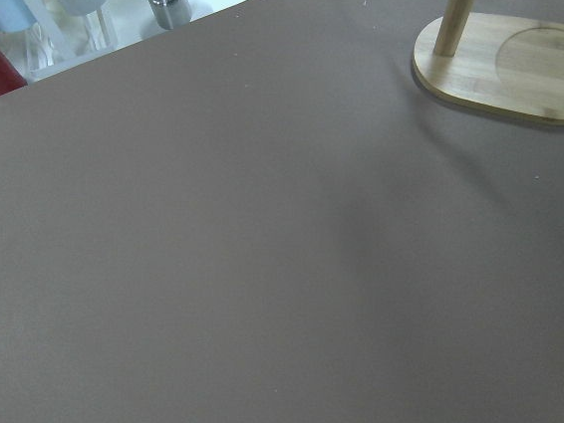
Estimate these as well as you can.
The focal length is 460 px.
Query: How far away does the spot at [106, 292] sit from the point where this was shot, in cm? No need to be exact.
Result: 45 centimetres.
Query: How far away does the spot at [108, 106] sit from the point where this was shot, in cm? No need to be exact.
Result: 55 centimetres.
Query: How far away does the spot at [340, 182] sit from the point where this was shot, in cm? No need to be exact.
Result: 48 centimetres.
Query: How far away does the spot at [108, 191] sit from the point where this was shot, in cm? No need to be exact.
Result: 50 centimetres.
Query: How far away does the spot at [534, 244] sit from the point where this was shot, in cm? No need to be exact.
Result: 44 centimetres.
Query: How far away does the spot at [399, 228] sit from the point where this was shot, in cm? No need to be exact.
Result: 46 centimetres.
